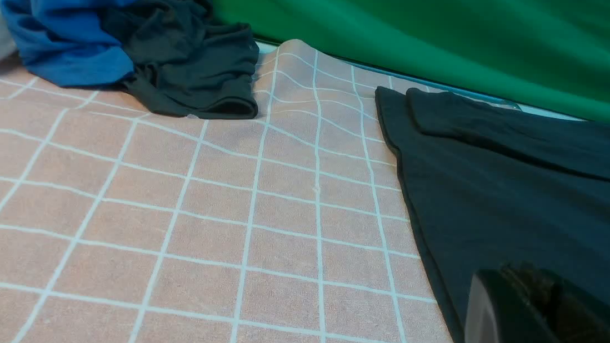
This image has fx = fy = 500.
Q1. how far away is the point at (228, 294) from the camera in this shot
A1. 28.2 centimetres

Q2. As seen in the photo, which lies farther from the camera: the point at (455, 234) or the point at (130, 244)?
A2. The point at (455, 234)

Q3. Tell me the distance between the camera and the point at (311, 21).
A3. 60.9 centimetres

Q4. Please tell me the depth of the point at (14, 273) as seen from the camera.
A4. 26.3 centimetres

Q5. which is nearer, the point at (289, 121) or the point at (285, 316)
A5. The point at (285, 316)

